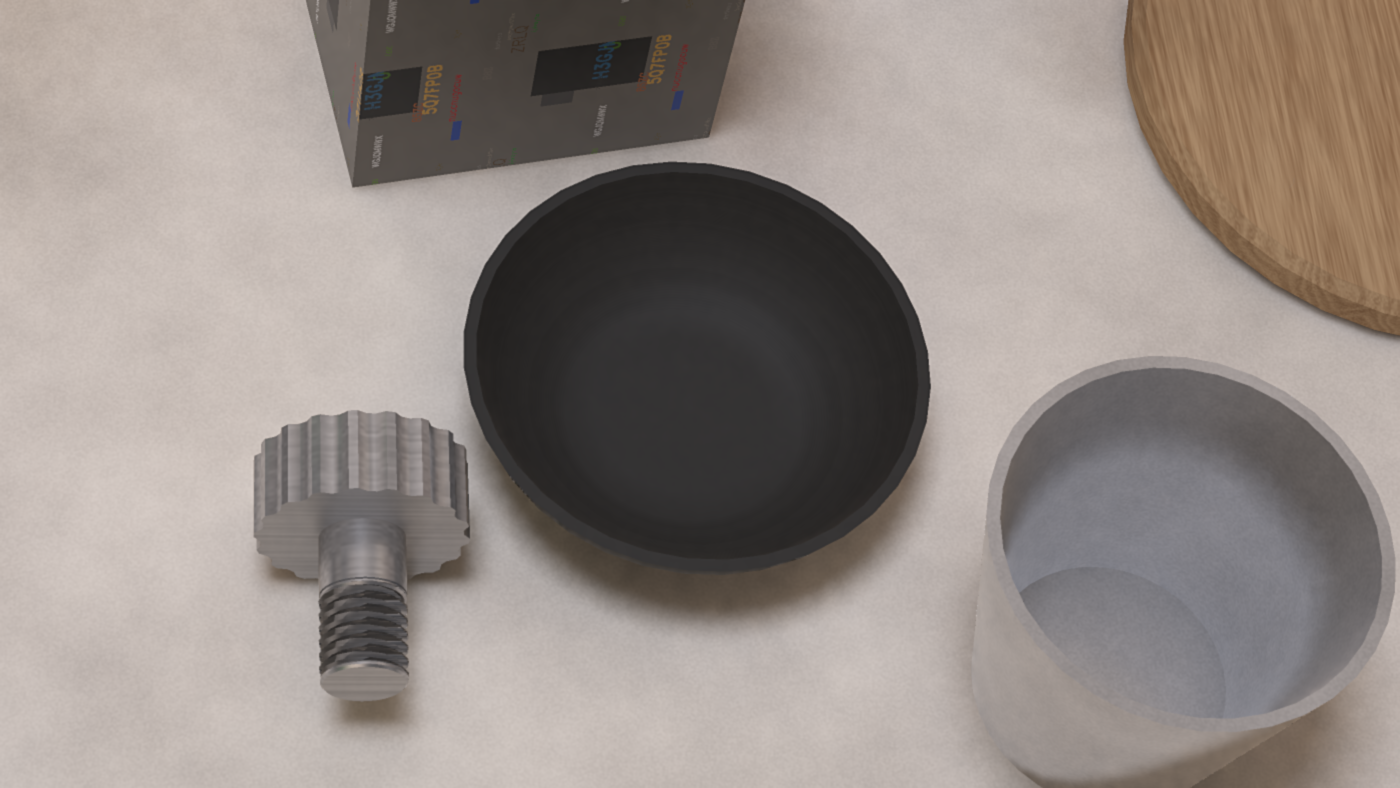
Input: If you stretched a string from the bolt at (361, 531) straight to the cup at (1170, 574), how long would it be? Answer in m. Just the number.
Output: 0.193
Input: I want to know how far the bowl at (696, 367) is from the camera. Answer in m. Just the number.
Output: 0.772
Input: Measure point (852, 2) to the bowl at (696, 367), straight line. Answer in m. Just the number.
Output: 0.123
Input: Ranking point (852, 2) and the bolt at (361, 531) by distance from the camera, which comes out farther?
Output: point (852, 2)
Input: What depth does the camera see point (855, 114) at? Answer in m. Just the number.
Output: 0.821
